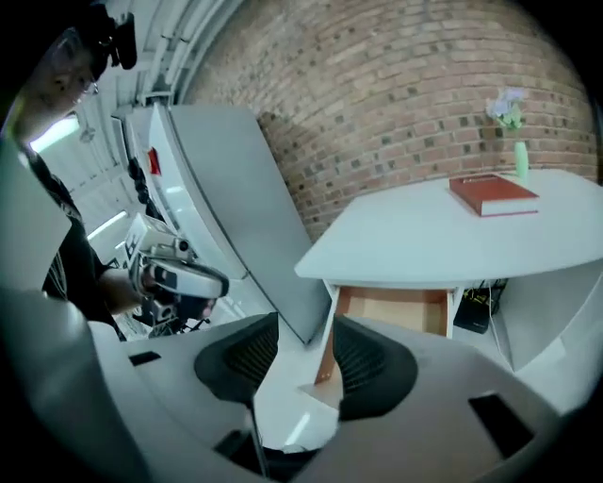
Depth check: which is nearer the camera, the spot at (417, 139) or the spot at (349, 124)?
spot at (417, 139)
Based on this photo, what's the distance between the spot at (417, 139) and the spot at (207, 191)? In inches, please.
37.9
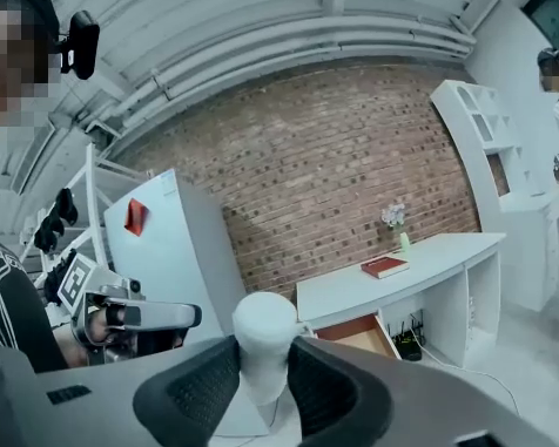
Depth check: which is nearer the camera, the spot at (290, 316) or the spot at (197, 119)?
spot at (290, 316)
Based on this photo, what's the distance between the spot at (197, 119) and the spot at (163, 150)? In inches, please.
17.7
